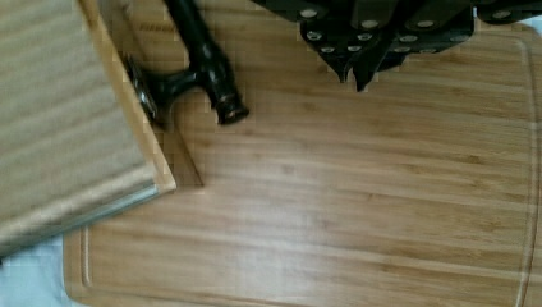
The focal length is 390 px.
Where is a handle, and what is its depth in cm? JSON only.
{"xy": [205, 58], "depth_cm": 28.1}
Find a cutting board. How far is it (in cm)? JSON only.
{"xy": [357, 211], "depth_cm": 34.2}
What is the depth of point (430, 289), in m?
0.336
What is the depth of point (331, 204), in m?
0.343
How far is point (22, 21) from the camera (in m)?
0.339
